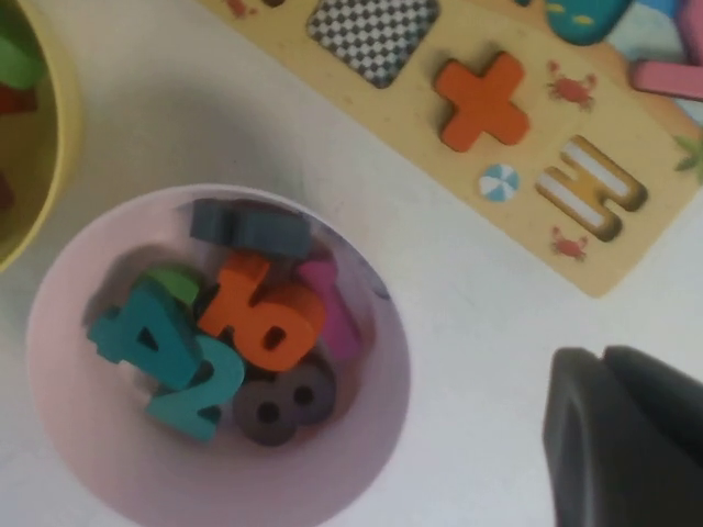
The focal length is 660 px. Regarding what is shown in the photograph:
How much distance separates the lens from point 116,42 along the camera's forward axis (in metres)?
0.226

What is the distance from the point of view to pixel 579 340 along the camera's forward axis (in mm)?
251

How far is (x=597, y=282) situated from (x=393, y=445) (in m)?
0.097

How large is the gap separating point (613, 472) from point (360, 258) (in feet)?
0.481

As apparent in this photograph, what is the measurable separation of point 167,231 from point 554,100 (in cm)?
14.0

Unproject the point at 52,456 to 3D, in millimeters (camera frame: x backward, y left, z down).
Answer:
(-265, 115, 74)

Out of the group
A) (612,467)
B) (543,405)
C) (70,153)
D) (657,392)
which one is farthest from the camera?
(543,405)

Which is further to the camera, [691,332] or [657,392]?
[691,332]

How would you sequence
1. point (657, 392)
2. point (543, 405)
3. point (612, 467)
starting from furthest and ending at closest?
point (543, 405)
point (657, 392)
point (612, 467)

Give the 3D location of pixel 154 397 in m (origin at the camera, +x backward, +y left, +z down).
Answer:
(-0.246, 0.069, 0.047)

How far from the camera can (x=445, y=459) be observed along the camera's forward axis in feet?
0.865

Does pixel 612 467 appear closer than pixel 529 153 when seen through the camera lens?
Yes

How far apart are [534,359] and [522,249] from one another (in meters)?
0.043

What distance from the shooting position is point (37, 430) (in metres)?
0.262

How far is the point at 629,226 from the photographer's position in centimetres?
23.7

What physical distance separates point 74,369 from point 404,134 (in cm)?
13.7

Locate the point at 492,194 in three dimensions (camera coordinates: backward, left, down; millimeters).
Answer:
(-233, -53, -27)

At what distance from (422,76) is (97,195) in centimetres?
12.2

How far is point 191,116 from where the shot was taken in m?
0.232

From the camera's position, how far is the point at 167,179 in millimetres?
237

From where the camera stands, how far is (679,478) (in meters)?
0.073

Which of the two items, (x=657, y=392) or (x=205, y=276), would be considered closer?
(x=657, y=392)

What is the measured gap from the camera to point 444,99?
0.224m
